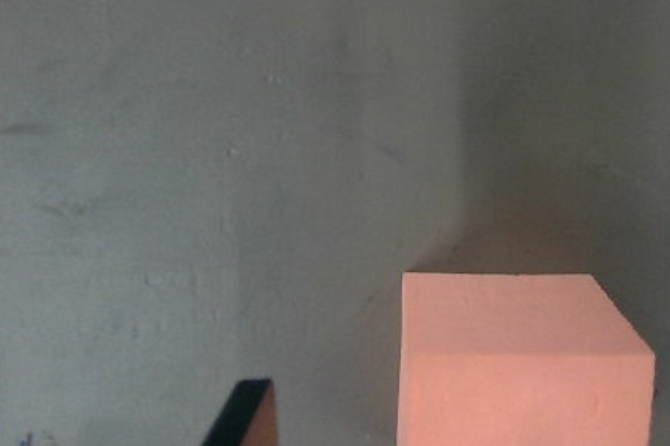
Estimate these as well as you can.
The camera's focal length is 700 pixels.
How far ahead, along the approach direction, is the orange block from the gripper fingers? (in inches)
0.3 inches from the fingertips.
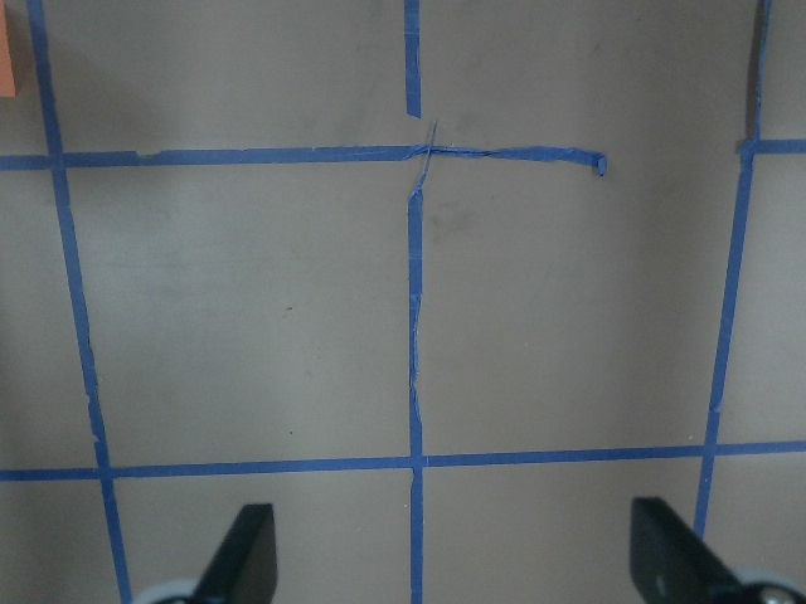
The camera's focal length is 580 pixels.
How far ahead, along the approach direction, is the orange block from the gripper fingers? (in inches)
9.2 inches from the fingertips.
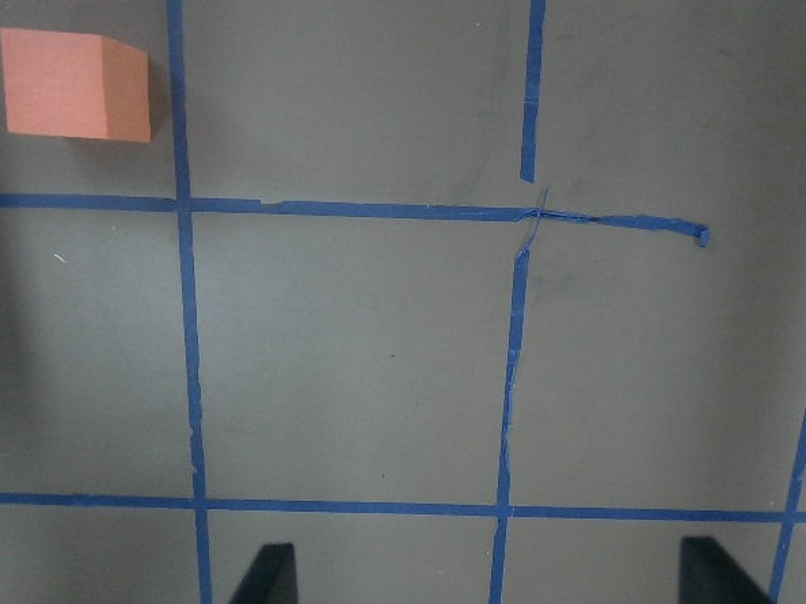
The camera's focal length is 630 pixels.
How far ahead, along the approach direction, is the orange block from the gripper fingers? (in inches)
9.0 inches from the fingertips.
